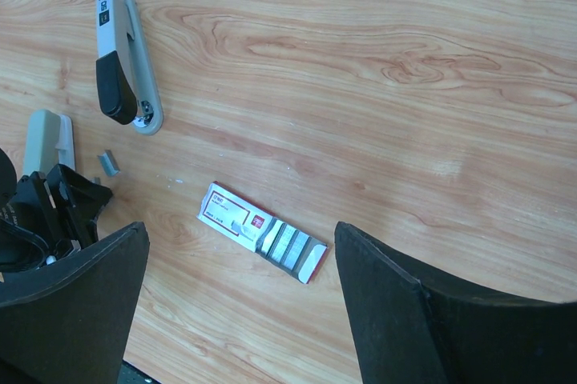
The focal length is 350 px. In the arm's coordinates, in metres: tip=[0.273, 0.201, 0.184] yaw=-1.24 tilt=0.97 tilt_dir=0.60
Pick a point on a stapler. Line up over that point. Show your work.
Stapler: pixel (124, 72)
Where the gripper would land: (305, 218)
Error right in the picture ≈ -0.160 m
Error up in the picture ≈ 0.140 m
Picture right, in the arm's axes = (cos(yaw), sin(yaw)) = (cos(-1.24), sin(-1.24)) = (0.325, -0.946)
Picture up, in the arm's axes = (-sin(yaw), cos(yaw)) = (0.946, 0.325)
Move = error right × picture right + error up × picture up = -0.160 × (0.325, -0.946) + 0.140 × (0.946, 0.325) = (0.080, 0.197) m
Goal = tip + move = (0.273, 0.201) + (0.080, 0.197) = (0.353, 0.398) m
Length of the move = √(0.080² + 0.197²) = 0.213 m
Already lined up (within 0.02 m)? 0.213 ≥ 0.02, so no
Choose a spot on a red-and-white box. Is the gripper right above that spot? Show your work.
Red-and-white box: pixel (225, 211)
Where the gripper would land: (305, 218)
Error right in the picture ≈ -0.072 m
Error up in the picture ≈ 0.006 m
Picture right, in the arm's axes = (cos(yaw), sin(yaw)) = (cos(-1.24), sin(-1.24)) = (0.325, -0.946)
Picture up, in the arm's axes = (-sin(yaw), cos(yaw)) = (0.946, 0.325)
Move = error right × picture right + error up × picture up = -0.072 × (0.325, -0.946) + 0.006 × (0.946, 0.325) = (-0.018, 0.070) m
Goal = tip + move = (0.273, 0.201) + (-0.018, 0.070) = (0.255, 0.271) m
Length of the move = √((-0.018)² + 0.070²) = 0.072 m
Lined up (within 0.02 m)? 0.072 ≥ 0.02, so no
